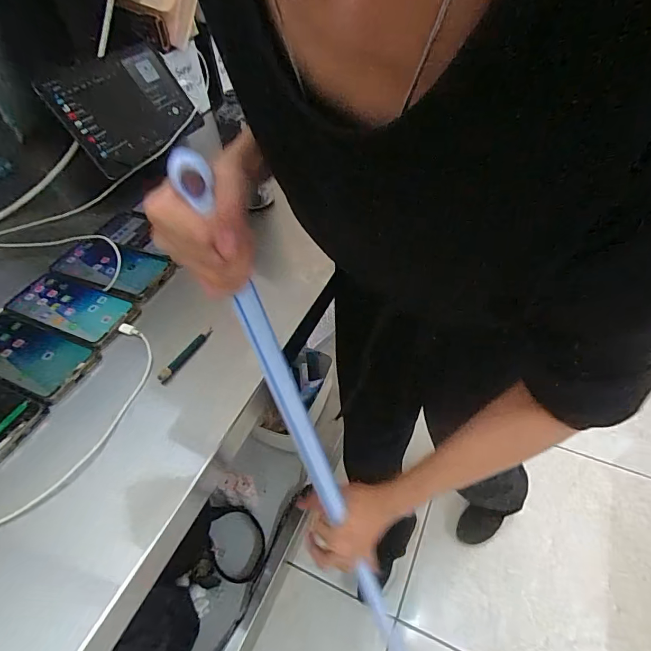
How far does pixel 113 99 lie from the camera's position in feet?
2.348

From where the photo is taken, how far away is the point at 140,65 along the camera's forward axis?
753 mm

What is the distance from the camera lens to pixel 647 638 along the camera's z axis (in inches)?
36.51

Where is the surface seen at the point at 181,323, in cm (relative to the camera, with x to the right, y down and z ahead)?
(-17.8, -0.2, 51.3)

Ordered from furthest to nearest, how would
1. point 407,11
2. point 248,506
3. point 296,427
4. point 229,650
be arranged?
point 248,506, point 229,650, point 296,427, point 407,11

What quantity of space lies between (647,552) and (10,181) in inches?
67.16

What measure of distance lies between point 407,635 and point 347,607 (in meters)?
0.149

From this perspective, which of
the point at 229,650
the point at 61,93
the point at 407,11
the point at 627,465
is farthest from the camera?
the point at 627,465

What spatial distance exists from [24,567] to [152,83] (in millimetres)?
780

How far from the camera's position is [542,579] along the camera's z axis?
3.292ft

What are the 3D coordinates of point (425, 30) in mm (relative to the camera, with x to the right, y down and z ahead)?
(38, -113, 160)

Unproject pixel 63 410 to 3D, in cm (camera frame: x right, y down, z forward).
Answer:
(-28.5, 9.3, 45.3)

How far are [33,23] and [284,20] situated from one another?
0.827m

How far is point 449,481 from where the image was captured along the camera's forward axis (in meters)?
0.391

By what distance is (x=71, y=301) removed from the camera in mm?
555

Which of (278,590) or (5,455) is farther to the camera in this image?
(278,590)

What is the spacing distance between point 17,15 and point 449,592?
1478 mm

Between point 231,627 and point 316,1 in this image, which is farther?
point 231,627

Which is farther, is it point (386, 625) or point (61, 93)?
point (386, 625)

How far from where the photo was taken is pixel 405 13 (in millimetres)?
161

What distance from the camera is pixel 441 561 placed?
3.400 feet

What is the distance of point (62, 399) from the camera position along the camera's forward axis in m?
0.458

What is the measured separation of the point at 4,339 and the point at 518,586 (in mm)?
1167
